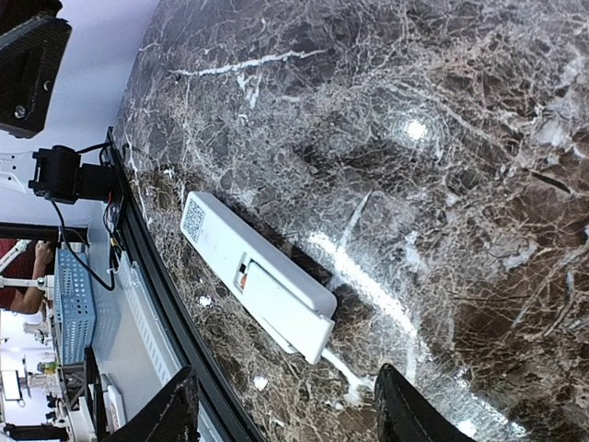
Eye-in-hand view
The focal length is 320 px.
The point at [278, 367] has a depth from the camera of 18.7 centimetres.
The point at [420, 171] has a depth from the camera of 13.1 centimetres.
The point at [300, 120] has a depth from the camera of 18.6 centimetres.
The point at [331, 390] has a depth from the camera of 15.5 centimetres.
The point at [337, 239] has a depth from the camera of 16.2 centimetres.
